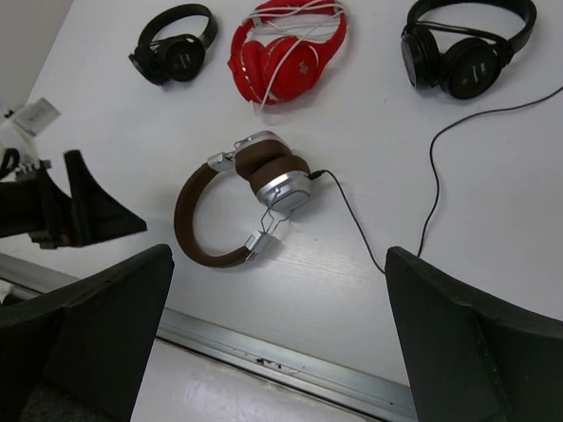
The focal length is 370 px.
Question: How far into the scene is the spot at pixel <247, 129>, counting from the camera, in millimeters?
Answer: Depth: 561 millimeters.

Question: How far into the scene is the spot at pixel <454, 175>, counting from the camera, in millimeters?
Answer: Depth: 435 millimeters.

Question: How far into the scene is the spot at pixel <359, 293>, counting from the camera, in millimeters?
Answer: Depth: 437 millimeters.

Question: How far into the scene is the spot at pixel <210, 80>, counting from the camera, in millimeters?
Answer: Depth: 618 millimeters.

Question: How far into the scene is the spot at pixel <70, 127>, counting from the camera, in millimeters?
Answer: Depth: 709 millimeters.

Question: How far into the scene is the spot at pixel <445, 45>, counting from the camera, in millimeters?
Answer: Depth: 433 millimeters.

